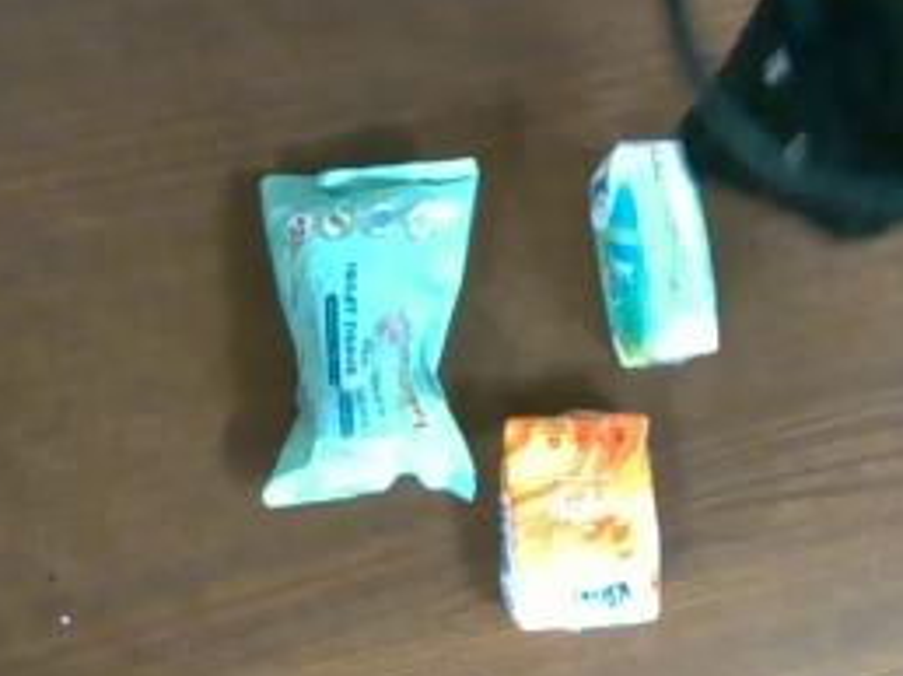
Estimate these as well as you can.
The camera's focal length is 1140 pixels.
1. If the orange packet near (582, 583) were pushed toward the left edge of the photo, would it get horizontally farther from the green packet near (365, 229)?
No.
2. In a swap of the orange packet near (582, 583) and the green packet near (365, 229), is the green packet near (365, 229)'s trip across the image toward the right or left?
Right.
